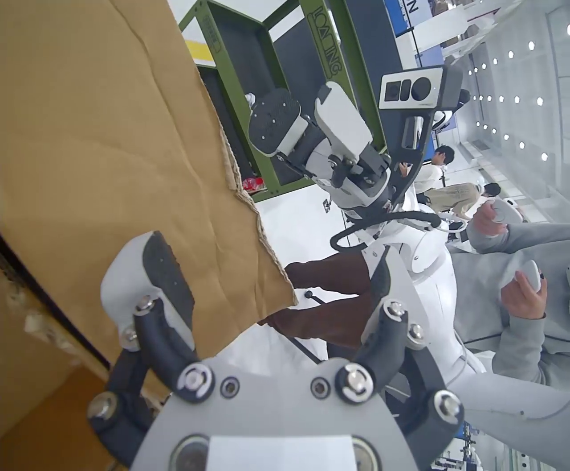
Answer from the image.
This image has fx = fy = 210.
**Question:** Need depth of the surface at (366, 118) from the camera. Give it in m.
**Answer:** ~0.822 meters.

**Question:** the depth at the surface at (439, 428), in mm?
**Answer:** ~55 millimeters.

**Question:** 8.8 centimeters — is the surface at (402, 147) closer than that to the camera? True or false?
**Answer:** False.

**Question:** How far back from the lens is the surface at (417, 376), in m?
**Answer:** ~0.072 meters.

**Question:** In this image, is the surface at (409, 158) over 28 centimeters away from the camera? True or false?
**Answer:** False.

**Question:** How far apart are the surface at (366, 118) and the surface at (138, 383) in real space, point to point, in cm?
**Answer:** ~99.5 centimeters.

